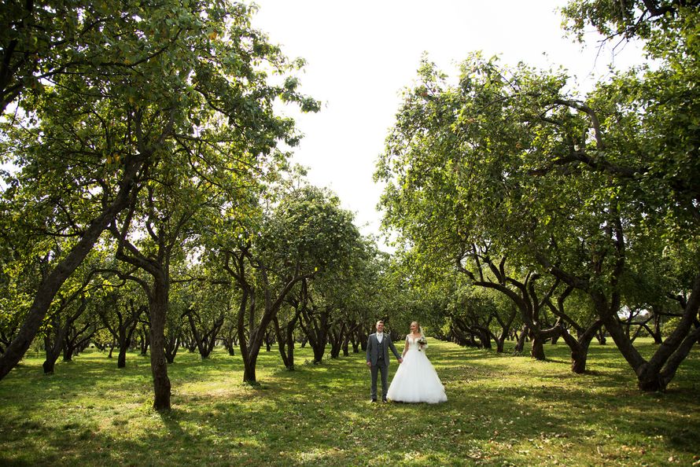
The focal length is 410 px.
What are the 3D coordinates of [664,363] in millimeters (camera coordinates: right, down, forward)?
(10087, 4179, 13312)

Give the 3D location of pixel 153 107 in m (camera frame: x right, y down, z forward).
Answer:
(-5.13, -3.30, 10.84)

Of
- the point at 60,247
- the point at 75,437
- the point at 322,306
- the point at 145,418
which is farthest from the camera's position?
the point at 322,306

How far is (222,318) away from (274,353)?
1612 centimetres

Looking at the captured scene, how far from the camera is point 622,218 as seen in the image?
47.6ft

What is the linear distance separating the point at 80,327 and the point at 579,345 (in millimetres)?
53420

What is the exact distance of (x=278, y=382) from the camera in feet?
68.8

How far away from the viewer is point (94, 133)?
11172 mm

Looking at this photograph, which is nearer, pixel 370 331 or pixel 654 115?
pixel 654 115

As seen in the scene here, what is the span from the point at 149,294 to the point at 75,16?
30.0 ft

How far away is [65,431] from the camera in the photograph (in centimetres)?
1070

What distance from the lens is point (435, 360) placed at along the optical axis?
114 ft

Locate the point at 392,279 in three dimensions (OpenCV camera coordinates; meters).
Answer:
(1.97, 2.11, 19.05)

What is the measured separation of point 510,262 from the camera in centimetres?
1830

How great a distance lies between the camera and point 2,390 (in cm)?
1922

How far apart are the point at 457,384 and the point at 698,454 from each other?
34.8ft

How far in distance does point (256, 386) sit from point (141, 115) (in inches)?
535

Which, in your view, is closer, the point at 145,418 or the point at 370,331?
the point at 145,418

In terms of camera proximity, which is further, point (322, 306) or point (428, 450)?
point (322, 306)

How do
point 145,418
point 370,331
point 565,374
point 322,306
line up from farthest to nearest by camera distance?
point 370,331 > point 322,306 > point 565,374 > point 145,418

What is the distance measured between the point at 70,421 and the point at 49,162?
7362mm

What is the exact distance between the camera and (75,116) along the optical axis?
32.6 feet

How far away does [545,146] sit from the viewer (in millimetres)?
11203
